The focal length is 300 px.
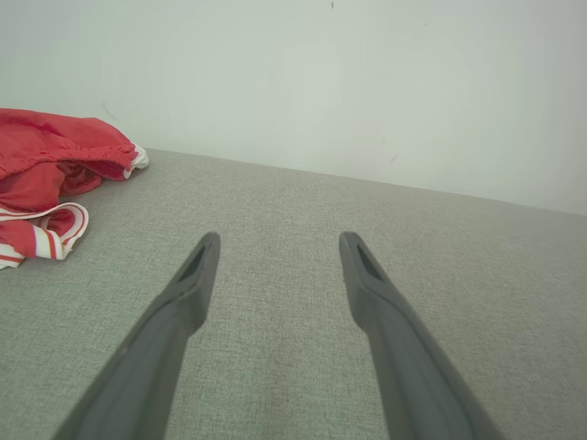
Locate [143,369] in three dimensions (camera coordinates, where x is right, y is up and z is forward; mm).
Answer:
(-32, -32, 59)

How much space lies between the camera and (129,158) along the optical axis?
354mm

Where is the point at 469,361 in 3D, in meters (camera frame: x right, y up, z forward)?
(0.132, -0.106, 0.221)

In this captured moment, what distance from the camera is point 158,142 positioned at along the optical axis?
0.615m

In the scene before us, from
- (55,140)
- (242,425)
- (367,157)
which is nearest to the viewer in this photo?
(242,425)

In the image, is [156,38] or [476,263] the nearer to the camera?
[476,263]

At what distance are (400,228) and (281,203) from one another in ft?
0.469

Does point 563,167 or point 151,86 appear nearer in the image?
point 151,86

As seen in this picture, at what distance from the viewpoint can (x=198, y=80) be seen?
0.562 m

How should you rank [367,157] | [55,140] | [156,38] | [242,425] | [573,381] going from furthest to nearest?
[367,157]
[156,38]
[55,140]
[573,381]
[242,425]

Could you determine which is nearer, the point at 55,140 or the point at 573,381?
the point at 573,381

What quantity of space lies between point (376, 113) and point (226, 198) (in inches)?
15.32

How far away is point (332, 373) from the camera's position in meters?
0.199

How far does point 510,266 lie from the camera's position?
0.328m

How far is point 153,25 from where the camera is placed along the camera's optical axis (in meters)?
0.517

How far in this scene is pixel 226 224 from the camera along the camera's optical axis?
30.8 centimetres

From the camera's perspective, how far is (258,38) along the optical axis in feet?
1.745

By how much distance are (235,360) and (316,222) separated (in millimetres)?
180

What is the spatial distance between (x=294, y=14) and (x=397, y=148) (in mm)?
319

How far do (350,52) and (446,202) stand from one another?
0.316m

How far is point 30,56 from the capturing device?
0.529 metres

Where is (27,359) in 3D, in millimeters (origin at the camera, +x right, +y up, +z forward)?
(-172, -90, 172)

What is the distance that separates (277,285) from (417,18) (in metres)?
0.535
